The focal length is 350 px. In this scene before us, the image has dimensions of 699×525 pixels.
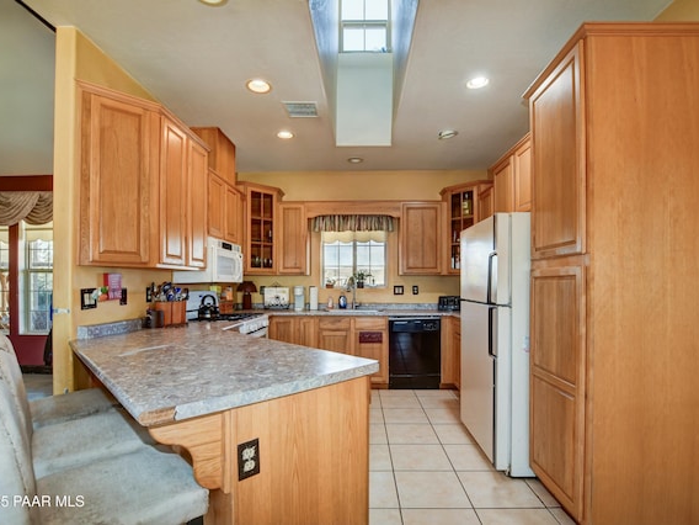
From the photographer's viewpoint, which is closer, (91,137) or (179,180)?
(91,137)

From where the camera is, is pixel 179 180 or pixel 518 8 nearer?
pixel 518 8

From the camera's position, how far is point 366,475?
1382 millimetres

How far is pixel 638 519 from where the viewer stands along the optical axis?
1.52 metres

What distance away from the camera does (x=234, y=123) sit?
3.29 m

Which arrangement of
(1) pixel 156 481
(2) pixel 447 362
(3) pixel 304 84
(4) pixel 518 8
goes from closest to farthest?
(1) pixel 156 481, (4) pixel 518 8, (3) pixel 304 84, (2) pixel 447 362

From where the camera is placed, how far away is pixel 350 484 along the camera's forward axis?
1.33m

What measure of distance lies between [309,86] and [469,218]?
8.24ft

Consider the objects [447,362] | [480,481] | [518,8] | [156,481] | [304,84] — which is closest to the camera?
[156,481]

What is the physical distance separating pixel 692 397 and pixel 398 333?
270 cm

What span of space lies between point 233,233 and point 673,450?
150 inches

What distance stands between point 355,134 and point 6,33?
266cm

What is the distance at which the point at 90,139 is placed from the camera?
2038mm

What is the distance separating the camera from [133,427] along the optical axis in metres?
1.50

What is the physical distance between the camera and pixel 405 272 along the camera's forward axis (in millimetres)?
4439

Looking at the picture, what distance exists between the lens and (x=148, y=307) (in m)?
2.80

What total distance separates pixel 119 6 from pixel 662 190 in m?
2.85

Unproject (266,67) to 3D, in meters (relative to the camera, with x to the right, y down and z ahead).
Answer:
(-0.57, -1.34, 2.40)

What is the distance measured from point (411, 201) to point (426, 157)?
1.93 feet

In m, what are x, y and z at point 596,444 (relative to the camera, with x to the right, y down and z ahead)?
(1.11, 0.81, 1.53)

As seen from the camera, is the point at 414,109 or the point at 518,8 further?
the point at 414,109

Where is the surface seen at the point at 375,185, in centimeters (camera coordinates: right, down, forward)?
(37, -105, 474)

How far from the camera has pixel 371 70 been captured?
3610 millimetres
